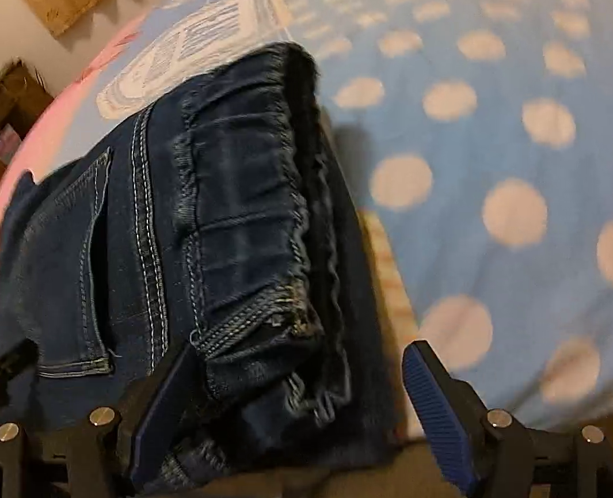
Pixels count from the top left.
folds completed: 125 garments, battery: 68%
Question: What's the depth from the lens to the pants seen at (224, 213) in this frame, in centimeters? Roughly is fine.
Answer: The depth is 13cm.

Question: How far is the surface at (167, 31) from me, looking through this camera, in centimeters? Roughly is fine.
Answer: Depth: 53cm.

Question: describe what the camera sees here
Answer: A folded piece of dark blue denim clothing lies on a blue fabric with pale polka dots, with the black and blue gripper fingers at the bottom of the view.

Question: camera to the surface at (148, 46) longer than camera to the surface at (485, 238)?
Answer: yes

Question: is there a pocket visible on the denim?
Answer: Yes, there's a stitched pocket on the left side of the denim.

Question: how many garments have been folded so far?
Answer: 125 garments

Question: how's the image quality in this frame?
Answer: Dim, warm indoor light and slightly soft

